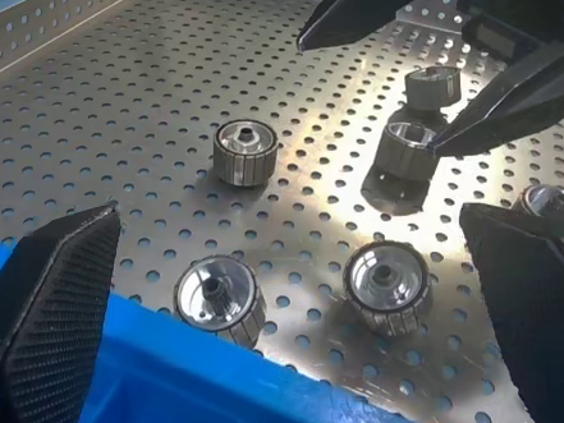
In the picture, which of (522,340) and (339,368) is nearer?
(522,340)

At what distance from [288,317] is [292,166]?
10.8cm

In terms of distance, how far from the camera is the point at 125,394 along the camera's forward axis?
6.33 inches

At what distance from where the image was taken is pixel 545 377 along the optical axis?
80 millimetres

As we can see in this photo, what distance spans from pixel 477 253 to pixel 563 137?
0.29 meters

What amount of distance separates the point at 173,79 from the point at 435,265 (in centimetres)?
22.6

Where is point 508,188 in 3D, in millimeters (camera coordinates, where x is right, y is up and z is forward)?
(134, 14, 308)

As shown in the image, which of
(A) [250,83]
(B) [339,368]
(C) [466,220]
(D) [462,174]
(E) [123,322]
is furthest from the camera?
(A) [250,83]

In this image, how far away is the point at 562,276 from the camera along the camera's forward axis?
0.247ft

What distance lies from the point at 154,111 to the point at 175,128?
0.084 ft

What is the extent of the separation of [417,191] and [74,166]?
0.20 meters

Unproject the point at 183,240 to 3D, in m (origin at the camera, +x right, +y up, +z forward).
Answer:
(-0.050, -0.015, 0.252)

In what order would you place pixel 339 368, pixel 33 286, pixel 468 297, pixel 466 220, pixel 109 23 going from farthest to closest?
pixel 109 23 > pixel 468 297 > pixel 339 368 > pixel 466 220 > pixel 33 286

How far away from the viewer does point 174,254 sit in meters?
0.25

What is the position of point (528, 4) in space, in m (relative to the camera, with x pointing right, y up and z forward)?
(0.097, 0.082, 0.199)

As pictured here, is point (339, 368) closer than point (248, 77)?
Yes

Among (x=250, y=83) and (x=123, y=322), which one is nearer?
(x=123, y=322)

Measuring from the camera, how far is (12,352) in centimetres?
5.9

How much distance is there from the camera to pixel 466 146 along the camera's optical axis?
0.562 ft

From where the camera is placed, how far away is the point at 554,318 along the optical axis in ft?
0.25

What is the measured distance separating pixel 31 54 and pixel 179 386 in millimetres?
332

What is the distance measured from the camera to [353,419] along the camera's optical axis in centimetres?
13.7

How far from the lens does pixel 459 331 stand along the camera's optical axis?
0.747 ft
